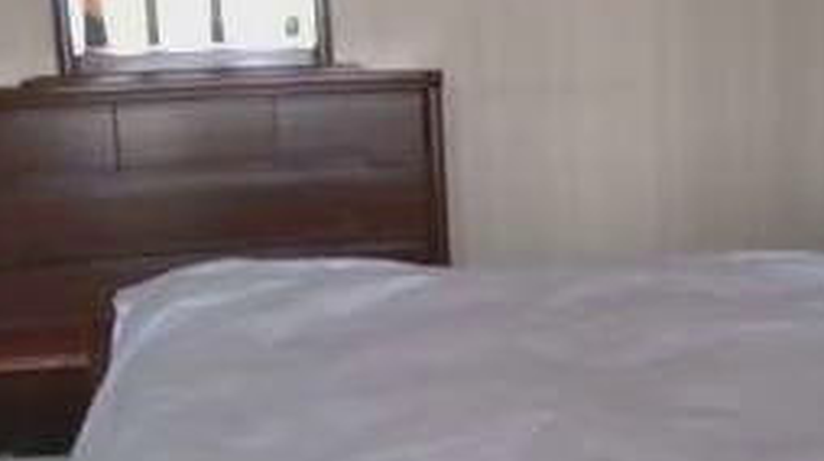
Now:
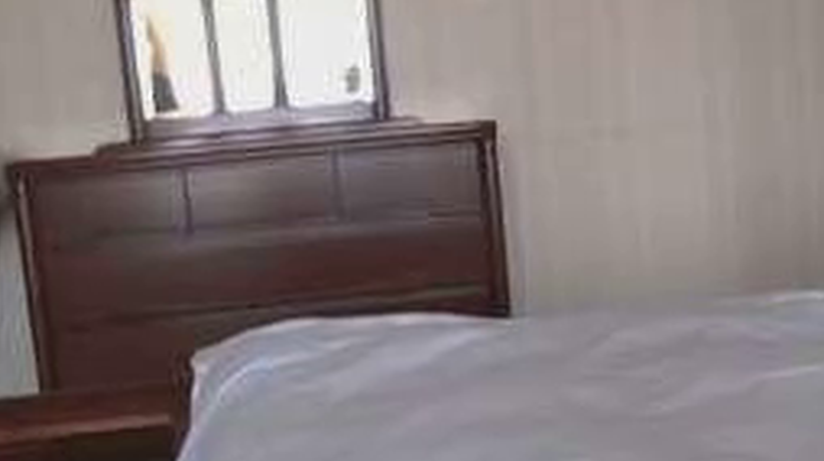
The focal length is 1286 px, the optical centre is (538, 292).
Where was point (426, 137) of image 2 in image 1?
[369, 84]
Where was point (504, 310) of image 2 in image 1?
[444, 261]
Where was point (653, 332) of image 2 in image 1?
[607, 285]
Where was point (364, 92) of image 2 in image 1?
[306, 37]
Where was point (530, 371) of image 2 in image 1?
[477, 319]
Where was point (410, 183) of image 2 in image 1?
[350, 130]
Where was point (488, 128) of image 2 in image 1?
[433, 77]
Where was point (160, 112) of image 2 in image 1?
[91, 47]
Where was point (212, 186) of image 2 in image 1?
[143, 125]
